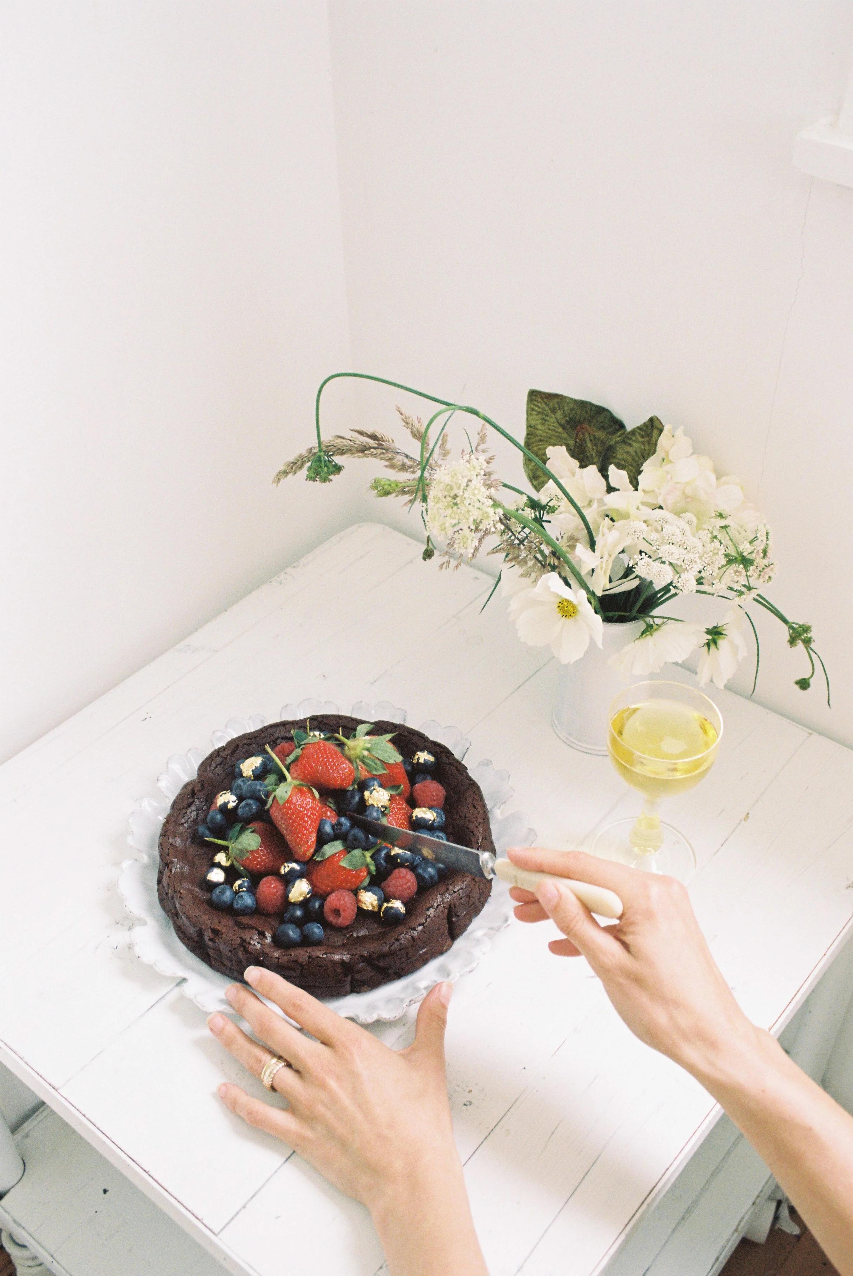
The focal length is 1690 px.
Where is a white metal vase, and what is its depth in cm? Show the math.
Location: (590, 690)
Opposite edges: (570, 744), (617, 624)
Span in the image = sqrt((617 - 570)^2 + (744 - 624)^2) = 129 px
Physical span: about 9.6 cm
Depth = focal length * physical span / span in the image = 1690 * 9.6 / 129 = 125.8 cm
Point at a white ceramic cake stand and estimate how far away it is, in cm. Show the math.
Location: (356, 1007)
Opposite edges: (119, 884), (532, 842)
Span in the image = sqrt((532 - 119)^2 + (884 - 842)^2) = 415 px
Physical span: about 28.2 cm
Depth = focal length * physical span / span in the image = 1690 * 28.2 / 415 = 114.8 cm
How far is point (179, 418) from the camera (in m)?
1.332
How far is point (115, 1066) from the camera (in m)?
1.085
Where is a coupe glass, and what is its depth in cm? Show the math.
Location: (658, 769)
Opposite edges: (645, 867), (671, 683)
Span in the image = sqrt((671 - 645)^2 + (867 - 683)^2) = 186 px
Physical span: about 12.7 cm
Depth = focal length * physical span / span in the image = 1690 * 12.7 / 186 = 115.4 cm
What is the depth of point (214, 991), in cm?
110.8
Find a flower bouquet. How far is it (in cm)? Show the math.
Location: (584, 530)
Opposite edges: (316, 415), (810, 625)
Span in the image = sqrt((810 - 316)^2 + (625 - 415)^2) = 537 px
Physical span: about 36.8 cm
Depth = focal length * physical span / span in the image = 1690 * 36.8 / 537 = 115.8 cm
